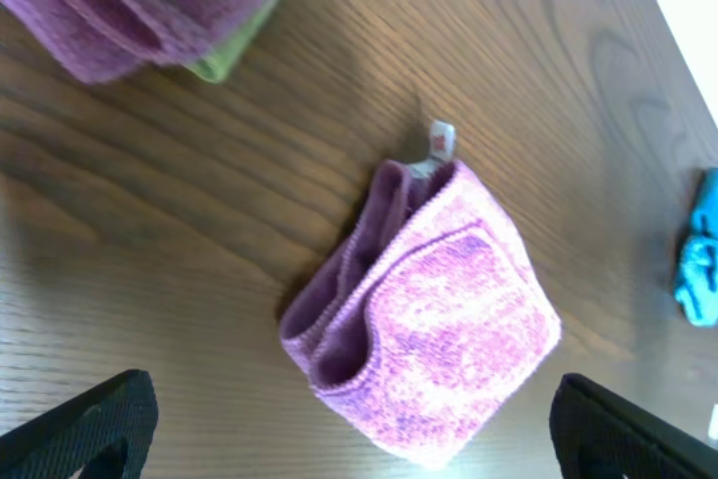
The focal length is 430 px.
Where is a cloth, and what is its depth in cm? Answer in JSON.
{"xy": [420, 325], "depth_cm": 20.6}
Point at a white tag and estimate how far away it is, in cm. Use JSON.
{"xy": [442, 133], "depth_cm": 23.3}
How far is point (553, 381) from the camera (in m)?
0.389
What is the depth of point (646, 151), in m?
0.451
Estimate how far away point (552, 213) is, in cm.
34.5
